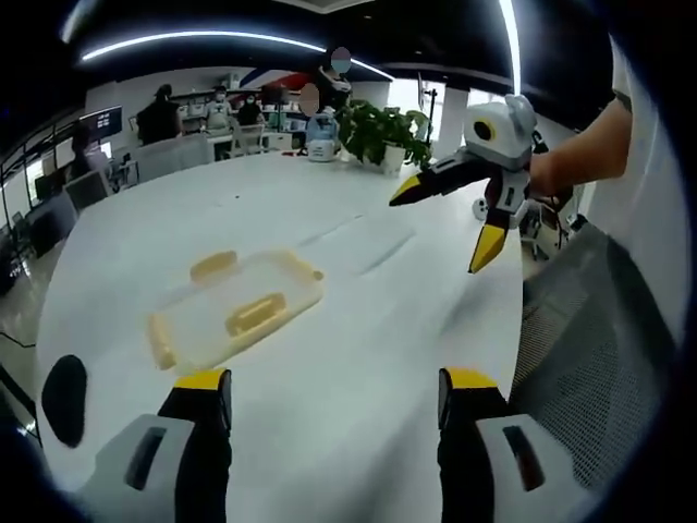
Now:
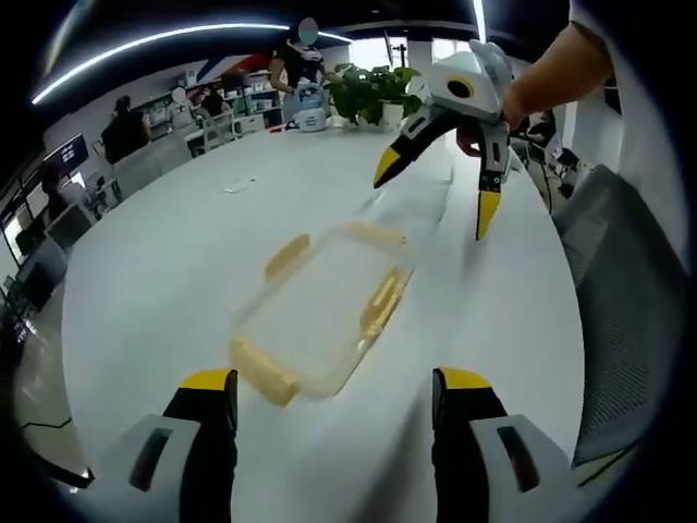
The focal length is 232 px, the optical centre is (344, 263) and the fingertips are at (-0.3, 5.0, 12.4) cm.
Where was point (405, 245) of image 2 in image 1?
[322, 280]
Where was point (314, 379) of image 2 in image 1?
[190, 361]
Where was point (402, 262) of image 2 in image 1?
[305, 292]
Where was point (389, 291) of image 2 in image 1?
[264, 310]
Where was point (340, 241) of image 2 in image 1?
[266, 264]
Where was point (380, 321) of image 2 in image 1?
[251, 334]
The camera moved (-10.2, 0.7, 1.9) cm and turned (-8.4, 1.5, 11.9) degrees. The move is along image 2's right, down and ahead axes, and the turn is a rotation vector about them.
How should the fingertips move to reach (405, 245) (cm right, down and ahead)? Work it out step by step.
Same point in image 1: (322, 280)
Lens distortion: small
Without the rotation = (322, 280) rotated by (8.4, -1.5, -11.9) degrees = (316, 251)
Parallax in x = 316 − 405 = -89 px
Pixels from centre = 316 − 344 = -28 px
Depth = (focal length × move right − pixels from centre × move ahead) / parallax = (232 × (-10.2) − (-28) × 1.9) / (-89) = (-2366.4 − (-53.2)) / (-89) = -2313.2 / (-89) = 26.0 cm
Right of the camera ≈ 7.1 cm
Down from the camera ≈ -2.1 cm
Offset = (right, down, depth) − fingertips = (7.1, -2.1, 26.0) − (-0.3, 5.0, 12.4) = (7.4, -7.1, 13.6) cm
Between the fingers? no
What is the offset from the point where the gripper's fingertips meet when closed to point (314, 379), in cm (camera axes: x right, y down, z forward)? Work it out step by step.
Same point in image 1: (190, 361)
Lens distortion: too large to triangulate
Depth by eye ≈ 15.1 cm
Right of the camera ≈ -2.2 cm
Down from the camera ≈ 8.4 cm
Offset = (right, down, depth) − fingertips = (-2.2, 8.4, 15.1) − (-0.3, 5.0, 12.4) = (-1.9, 3.4, 2.7) cm
Between the fingers? no
